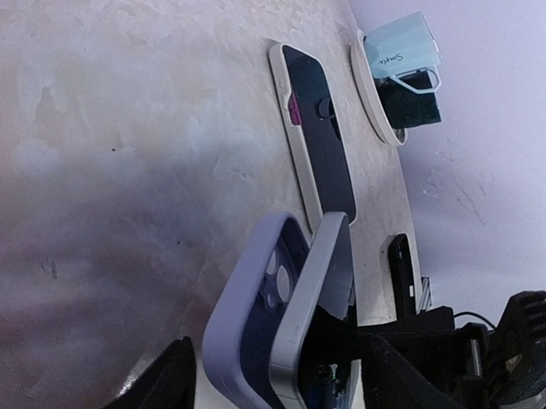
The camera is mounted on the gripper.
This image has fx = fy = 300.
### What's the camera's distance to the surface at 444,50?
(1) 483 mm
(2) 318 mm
(1)

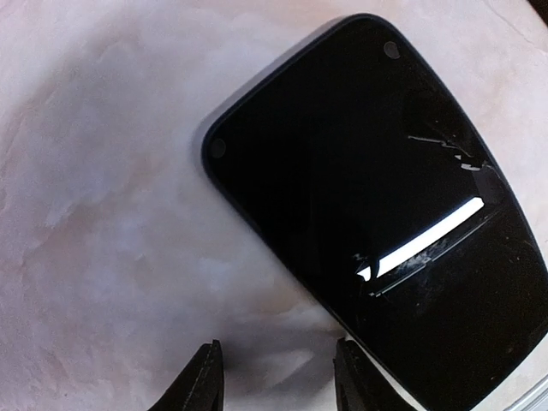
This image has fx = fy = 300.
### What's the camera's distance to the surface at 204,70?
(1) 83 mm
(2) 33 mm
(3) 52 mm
(1)

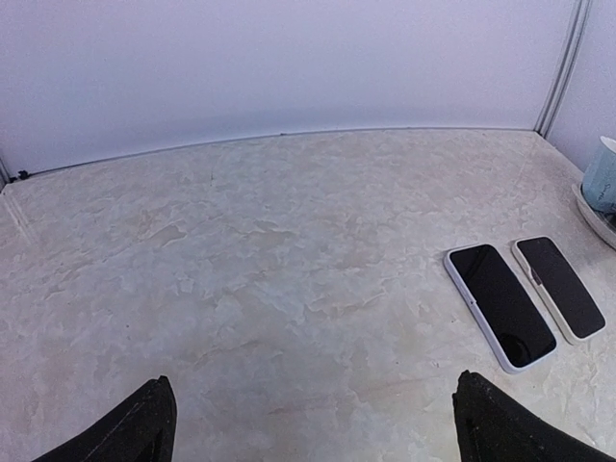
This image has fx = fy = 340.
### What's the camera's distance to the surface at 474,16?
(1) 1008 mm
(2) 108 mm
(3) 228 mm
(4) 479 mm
(4)

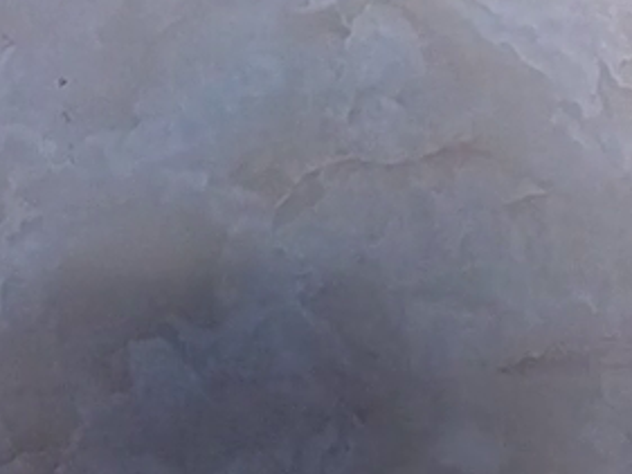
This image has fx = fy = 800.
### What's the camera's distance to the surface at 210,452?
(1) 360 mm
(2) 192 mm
(2)

